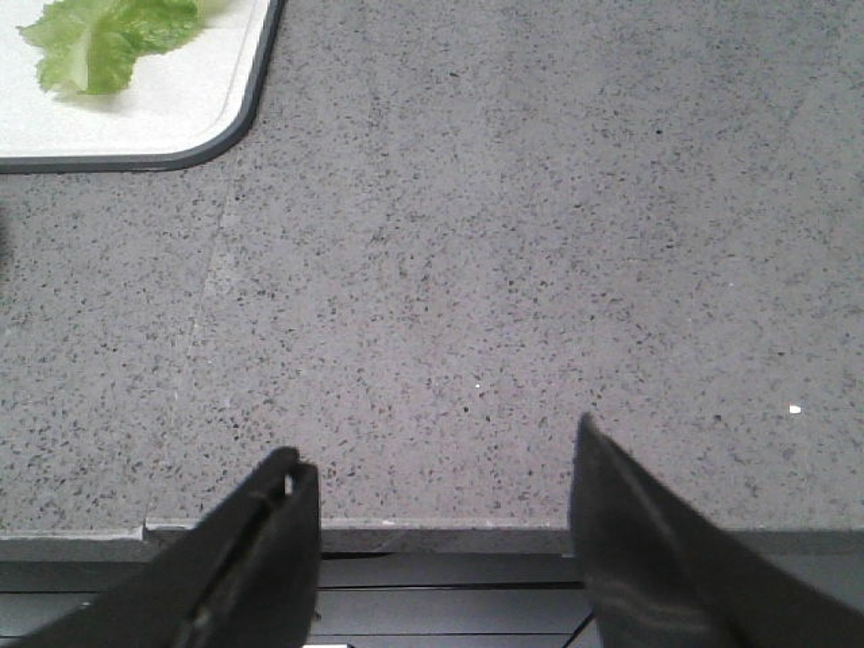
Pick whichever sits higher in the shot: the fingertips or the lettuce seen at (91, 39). the lettuce seen at (91, 39)
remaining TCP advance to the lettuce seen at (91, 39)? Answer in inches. about 12.9 in
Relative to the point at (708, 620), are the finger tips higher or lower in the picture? higher
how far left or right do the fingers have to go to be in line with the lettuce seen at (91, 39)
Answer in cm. 20.5 cm left
